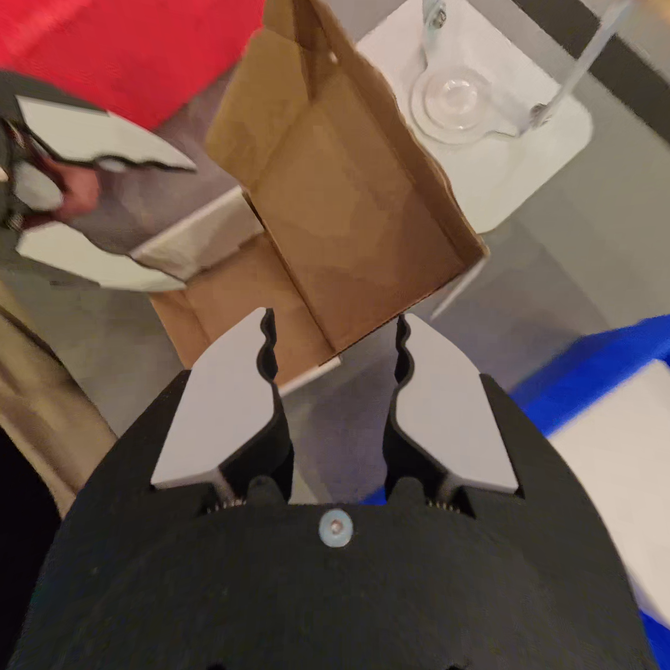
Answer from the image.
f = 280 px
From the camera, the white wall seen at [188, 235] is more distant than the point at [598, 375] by 6.0 centimetres.
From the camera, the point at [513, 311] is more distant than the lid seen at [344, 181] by 7.8 centimetres.
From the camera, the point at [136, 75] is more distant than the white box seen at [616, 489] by 5.4 centimetres.
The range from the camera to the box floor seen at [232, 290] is 27.1 centimetres.
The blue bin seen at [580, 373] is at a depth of 19.1 centimetres.
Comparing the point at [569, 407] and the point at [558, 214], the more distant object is the point at [558, 214].
